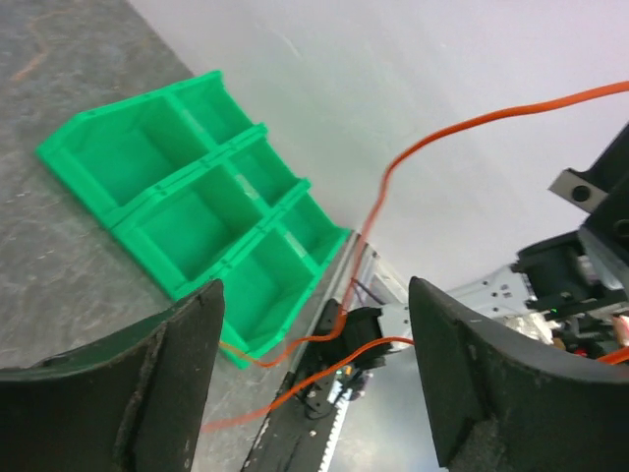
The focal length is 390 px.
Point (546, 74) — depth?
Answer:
Depth: 594 millimeters.
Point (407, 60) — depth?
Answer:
Depth: 638 millimeters.
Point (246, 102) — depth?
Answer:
Depth: 763 millimeters.
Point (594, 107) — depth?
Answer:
Depth: 602 millimeters.
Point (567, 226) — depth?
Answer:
Depth: 728 millimeters.
